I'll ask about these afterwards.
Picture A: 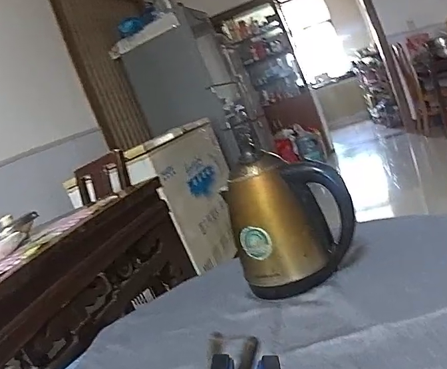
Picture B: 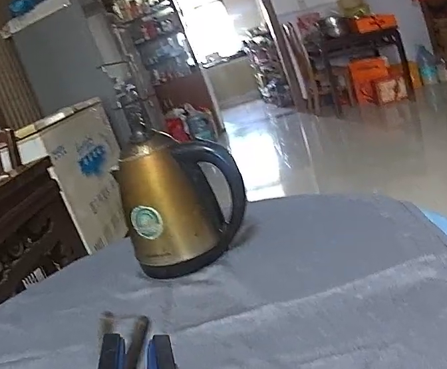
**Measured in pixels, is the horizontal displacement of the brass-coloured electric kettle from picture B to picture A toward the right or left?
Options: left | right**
right

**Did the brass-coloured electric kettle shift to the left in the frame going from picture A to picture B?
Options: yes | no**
yes

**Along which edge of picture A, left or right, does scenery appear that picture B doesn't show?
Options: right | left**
left

